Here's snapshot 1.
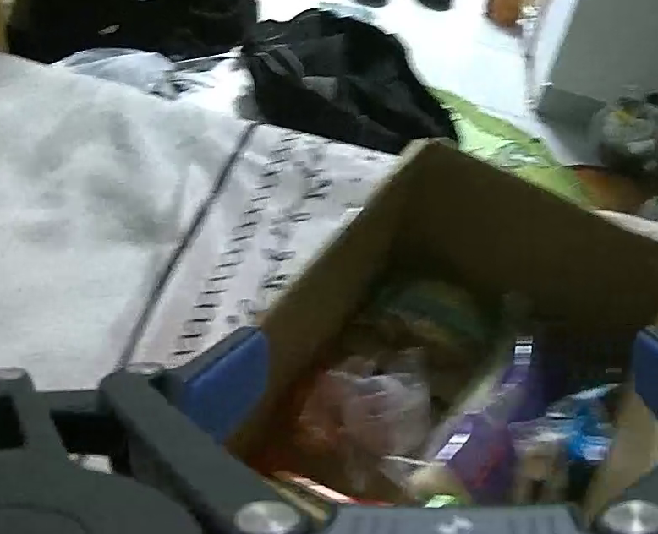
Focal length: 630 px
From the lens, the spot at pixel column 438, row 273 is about 34 cm away.
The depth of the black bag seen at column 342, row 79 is 94 cm.
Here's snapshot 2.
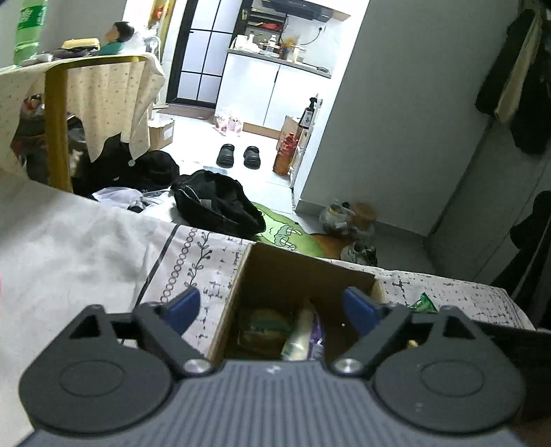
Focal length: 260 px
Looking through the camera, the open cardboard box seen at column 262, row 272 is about 30 cm away.
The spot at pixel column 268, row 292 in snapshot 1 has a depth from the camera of 36 cm.
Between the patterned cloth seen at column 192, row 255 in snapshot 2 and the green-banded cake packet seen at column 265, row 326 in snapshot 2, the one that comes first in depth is the green-banded cake packet.
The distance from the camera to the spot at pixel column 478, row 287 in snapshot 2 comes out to 47 cm.
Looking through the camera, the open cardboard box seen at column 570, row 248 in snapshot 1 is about 30 cm away.
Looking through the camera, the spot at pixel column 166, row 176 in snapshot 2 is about 121 cm away.
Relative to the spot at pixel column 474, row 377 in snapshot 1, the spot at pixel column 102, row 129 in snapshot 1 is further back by 13 cm.
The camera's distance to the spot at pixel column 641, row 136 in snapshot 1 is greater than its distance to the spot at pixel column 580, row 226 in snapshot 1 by 84 cm.
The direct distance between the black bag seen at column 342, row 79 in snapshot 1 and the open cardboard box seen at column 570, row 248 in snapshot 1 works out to 71 cm.
